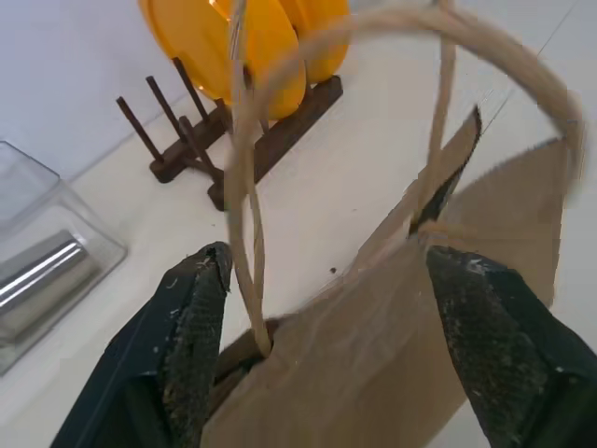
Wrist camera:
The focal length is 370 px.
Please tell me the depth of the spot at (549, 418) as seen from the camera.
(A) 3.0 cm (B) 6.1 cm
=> (B) 6.1 cm
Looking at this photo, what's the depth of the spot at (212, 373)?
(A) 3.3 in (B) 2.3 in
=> (A) 3.3 in
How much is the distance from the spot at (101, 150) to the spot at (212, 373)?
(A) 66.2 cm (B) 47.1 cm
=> (B) 47.1 cm
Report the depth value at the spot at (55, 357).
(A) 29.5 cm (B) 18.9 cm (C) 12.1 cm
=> (A) 29.5 cm
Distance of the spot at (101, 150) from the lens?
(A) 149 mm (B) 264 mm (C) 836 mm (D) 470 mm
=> (D) 470 mm
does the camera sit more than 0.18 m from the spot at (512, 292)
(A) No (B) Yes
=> (A) No
